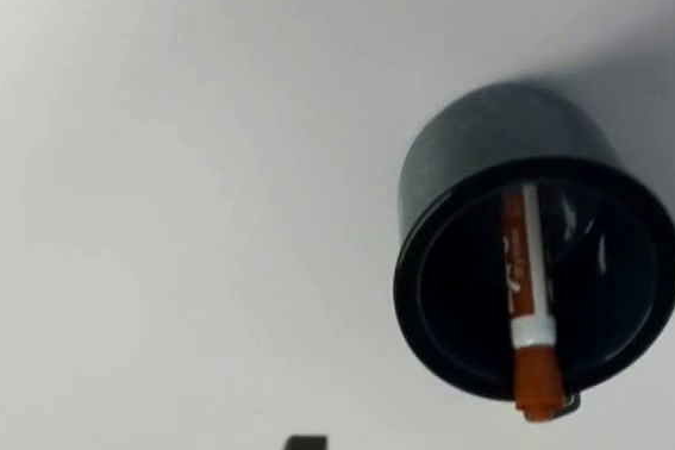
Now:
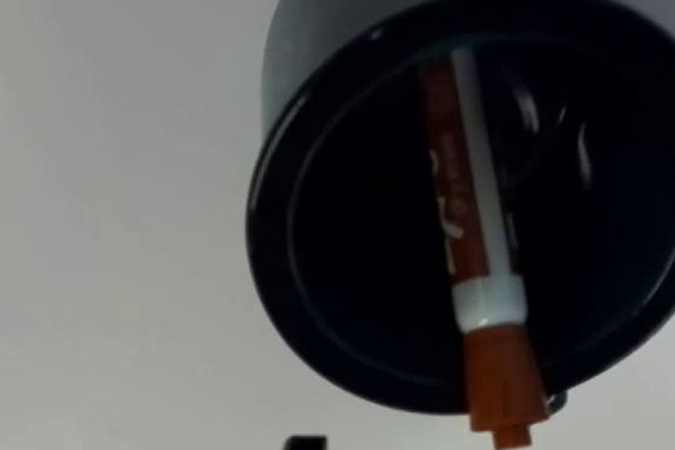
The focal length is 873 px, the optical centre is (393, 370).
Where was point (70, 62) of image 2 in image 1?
[280, 162]
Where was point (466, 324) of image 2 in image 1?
[517, 343]
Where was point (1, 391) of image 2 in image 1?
[189, 374]
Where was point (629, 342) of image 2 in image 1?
[620, 366]
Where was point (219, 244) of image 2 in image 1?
[353, 285]
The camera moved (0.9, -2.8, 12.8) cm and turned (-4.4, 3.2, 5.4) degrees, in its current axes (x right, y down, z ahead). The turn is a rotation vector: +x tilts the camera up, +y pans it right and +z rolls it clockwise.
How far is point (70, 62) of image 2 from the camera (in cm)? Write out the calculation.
In image 1: (280, 162)
Lens distortion: small
With the camera's turn undone = (280, 162) rotated by (4.4, -3.2, -5.4) degrees = (204, 102)
Shift in x = 204 - 70 = 134 px
Pixels from centre = 204 - 393 = -189 px
Depth = (focal length * move right - pixels from centre * move ahead) / shift = (873 * 0.9 - (-189) * 12.8) / 134 = (785.7 - (-2419.2)) / 134 = 3204.9 / 134 = 23.9 cm
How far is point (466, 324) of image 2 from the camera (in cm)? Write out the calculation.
In image 1: (517, 343)
Lens distortion: small
With the camera's turn undone = (517, 343) rotated by (4.4, -3.2, -5.4) degrees = (462, 267)
Shift in y = 267 - 324 = -57 px
Pixels from centre = 267 - 370 = -103 px
Depth = (focal length * move down - pixels from centre * move ahead) / shift = (873 * (-2.8) - (-103) * 12.8) / (-57) = (-2444.4 - (-1318.4)) / (-57) = -1126 / (-57) = 19.8 cm
